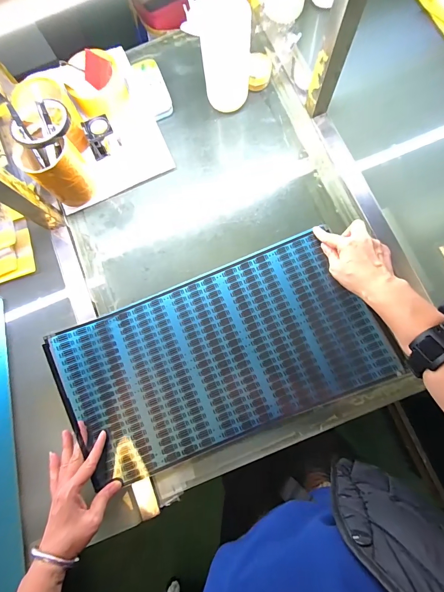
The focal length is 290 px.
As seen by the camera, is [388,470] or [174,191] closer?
[174,191]

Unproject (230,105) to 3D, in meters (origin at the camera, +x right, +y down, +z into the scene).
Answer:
(0.015, -0.342, 0.513)

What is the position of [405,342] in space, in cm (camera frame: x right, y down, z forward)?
(21.6, 5.5, 33.7)

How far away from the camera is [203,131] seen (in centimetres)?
52.4

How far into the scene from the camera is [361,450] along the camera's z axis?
1.130 m

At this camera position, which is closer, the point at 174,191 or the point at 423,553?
the point at 423,553

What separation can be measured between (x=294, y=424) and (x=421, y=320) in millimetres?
232

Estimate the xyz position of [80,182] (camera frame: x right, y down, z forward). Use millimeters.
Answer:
(-230, -185, 464)

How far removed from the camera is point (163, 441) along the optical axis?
1.434ft

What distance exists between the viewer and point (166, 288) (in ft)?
1.564

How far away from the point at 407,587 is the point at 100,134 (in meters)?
0.625

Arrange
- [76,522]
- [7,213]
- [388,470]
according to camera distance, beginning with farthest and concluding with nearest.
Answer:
[388,470], [7,213], [76,522]

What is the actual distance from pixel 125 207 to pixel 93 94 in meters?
0.199

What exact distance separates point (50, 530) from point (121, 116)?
2.102ft

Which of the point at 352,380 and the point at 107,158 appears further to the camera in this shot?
the point at 107,158

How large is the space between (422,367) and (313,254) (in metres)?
0.225

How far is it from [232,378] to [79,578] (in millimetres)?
1056

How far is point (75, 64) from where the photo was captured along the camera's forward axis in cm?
49.9

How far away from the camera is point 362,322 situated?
424mm

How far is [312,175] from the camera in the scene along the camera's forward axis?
0.502 m

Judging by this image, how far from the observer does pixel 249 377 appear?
44.2 centimetres

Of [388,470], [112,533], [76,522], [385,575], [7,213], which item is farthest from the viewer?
[388,470]

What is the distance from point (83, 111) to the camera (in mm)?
510
